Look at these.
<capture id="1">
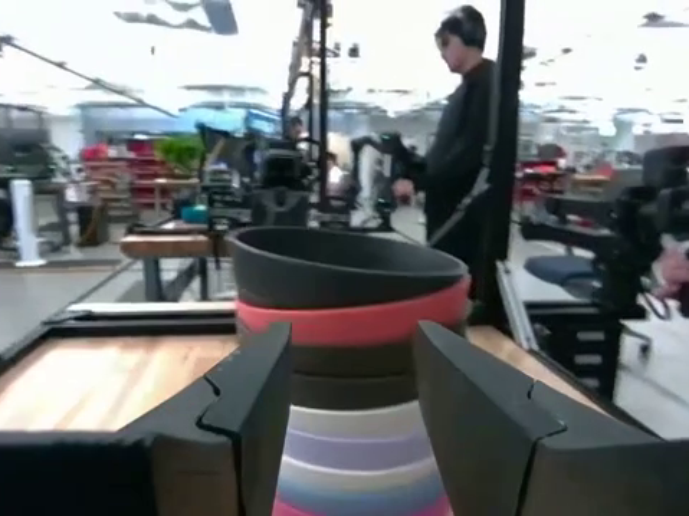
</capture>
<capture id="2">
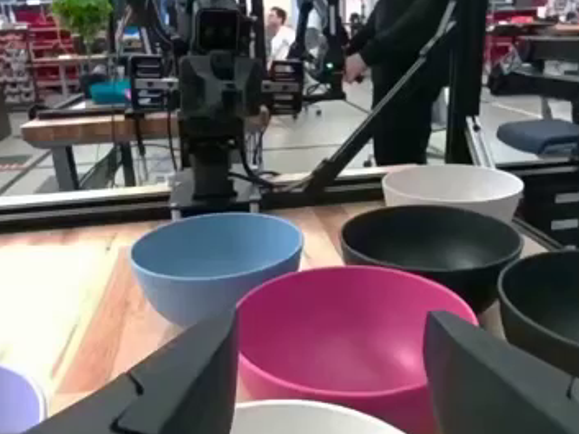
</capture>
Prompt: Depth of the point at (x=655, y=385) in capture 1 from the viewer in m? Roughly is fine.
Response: 2.6

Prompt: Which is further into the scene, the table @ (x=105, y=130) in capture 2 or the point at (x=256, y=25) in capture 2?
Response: table @ (x=105, y=130) in capture 2

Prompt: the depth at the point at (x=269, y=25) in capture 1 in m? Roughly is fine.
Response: 5.2

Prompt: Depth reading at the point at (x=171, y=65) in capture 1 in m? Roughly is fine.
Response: 5.3

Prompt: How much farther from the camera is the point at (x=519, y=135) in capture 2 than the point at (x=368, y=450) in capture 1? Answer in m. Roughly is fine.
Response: 3.0

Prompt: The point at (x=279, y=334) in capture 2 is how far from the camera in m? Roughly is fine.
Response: 0.4

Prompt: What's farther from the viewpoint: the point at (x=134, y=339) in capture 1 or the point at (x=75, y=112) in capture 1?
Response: point at (x=75, y=112) in capture 1

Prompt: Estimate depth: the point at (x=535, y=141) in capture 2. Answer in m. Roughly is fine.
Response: 3.1

